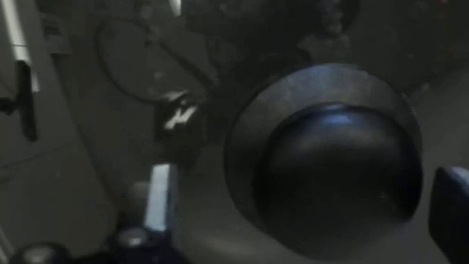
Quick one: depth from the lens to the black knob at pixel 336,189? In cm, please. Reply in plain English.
I'd estimate 14.7 centimeters.
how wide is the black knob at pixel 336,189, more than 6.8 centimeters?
no
